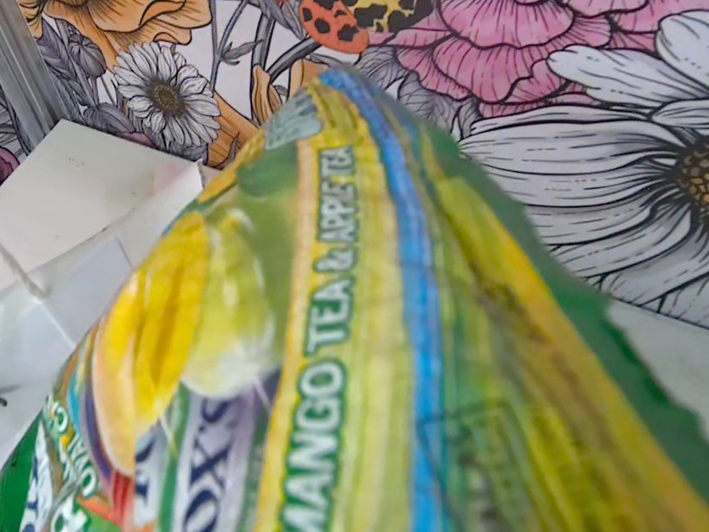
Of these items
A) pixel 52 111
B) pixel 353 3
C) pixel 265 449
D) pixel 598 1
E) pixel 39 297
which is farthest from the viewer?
pixel 52 111

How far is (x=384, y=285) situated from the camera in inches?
3.28

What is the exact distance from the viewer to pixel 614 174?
416 millimetres

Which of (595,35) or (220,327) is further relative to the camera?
(595,35)

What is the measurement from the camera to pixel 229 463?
71 mm

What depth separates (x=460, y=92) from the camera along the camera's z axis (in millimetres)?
405

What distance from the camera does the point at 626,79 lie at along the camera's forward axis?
36.7cm

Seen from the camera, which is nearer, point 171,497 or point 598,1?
point 171,497

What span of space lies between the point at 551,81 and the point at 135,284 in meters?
0.339

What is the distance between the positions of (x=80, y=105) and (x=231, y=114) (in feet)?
0.708

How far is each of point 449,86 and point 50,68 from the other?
408mm

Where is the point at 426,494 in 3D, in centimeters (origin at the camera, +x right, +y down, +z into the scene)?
(0.7, 2.3, 6.8)

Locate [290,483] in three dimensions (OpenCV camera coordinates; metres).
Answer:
(-0.008, 0.024, 0.069)

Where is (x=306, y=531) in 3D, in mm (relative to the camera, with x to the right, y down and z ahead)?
(-6, 27, 66)

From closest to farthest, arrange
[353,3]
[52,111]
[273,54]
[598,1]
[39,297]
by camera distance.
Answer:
[39,297] → [598,1] → [353,3] → [273,54] → [52,111]

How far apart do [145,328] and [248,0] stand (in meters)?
0.369

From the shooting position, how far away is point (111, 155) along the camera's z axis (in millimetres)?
552

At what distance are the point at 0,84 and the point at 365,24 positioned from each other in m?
0.404

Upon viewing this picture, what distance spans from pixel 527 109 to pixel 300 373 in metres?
0.358

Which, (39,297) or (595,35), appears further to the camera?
(595,35)

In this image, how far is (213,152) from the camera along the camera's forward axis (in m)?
0.544

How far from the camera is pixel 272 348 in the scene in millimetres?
79

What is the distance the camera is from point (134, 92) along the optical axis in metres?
0.522
